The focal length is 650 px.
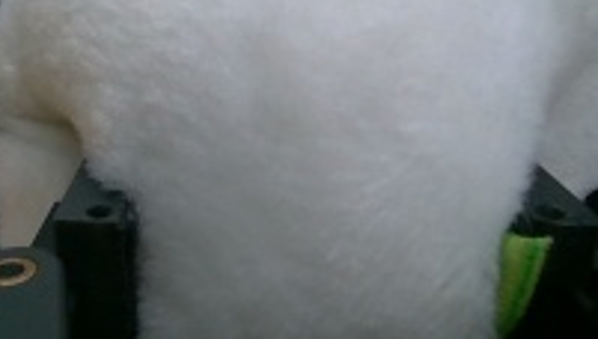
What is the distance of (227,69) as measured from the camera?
7.1 centimetres

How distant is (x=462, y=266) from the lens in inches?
2.94

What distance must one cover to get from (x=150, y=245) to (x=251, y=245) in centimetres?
1.3

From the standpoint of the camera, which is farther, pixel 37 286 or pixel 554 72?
pixel 554 72

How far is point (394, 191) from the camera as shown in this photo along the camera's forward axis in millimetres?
73

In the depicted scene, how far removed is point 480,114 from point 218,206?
0.105 ft

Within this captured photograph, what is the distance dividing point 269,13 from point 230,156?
16mm

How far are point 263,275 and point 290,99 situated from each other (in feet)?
0.066

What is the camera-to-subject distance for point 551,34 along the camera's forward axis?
0.085 m

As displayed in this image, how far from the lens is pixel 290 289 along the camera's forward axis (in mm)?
73

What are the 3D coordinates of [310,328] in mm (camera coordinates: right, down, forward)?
(1, 18, 73)

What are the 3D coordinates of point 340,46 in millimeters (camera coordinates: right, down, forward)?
(4, -14, 72)

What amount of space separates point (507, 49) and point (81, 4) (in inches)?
2.01

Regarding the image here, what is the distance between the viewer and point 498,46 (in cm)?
7.9

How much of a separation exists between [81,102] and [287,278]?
3.3cm

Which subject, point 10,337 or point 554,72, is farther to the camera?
point 554,72

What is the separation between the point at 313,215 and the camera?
0.072 m

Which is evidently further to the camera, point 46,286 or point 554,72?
point 554,72

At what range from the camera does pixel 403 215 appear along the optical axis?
0.239ft

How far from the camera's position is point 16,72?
3.28 inches

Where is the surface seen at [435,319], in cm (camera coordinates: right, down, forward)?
(1.5, 1.7, 7.4)
